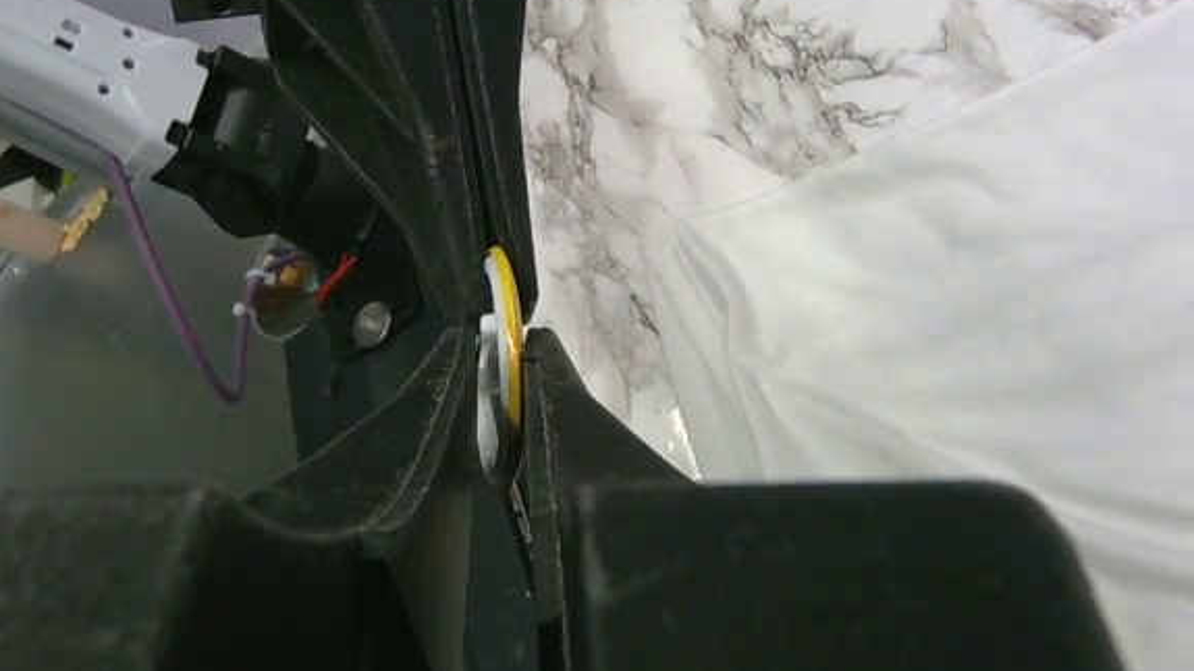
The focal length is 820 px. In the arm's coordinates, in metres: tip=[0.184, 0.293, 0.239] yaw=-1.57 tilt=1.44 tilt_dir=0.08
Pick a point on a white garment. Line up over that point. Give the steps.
White garment: at (960, 302)
Going straight down, the gripper lands at: (501, 346)
Error right in the picture ≈ 0.070 m
Error up in the picture ≈ 0.083 m
Picture right, in the arm's axes = (cos(yaw), sin(yaw)) = (cos(-1.57), sin(-1.57)) = (0.001, -1.000)
Picture up, in the arm's axes = (-sin(yaw), cos(yaw)) = (1.000, 0.001)
Move = error right · picture right + error up · picture up = 0.070 · (0.001, -1.000) + 0.083 · (1.000, 0.001) = (0.083, -0.070) m
New position = tip + move = (0.184, 0.293) + (0.083, -0.070) = (0.267, 0.223) m
Distance to move = √(0.083² + (-0.070)²) = 0.109 m
Lined up to begin with (within 0.02 m)? 0.109 ≥ 0.02, so no
